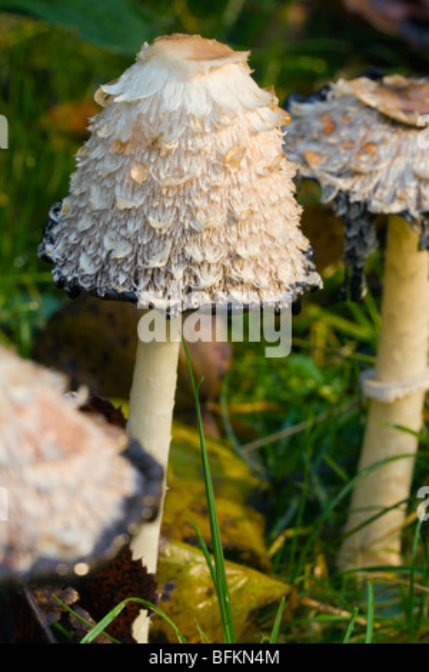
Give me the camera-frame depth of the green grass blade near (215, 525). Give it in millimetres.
About 280 millimetres
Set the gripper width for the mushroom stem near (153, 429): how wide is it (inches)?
About 0.4 inches
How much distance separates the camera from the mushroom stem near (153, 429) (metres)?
About 0.292 metres
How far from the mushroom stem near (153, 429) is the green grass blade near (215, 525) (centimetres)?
About 2.6 centimetres
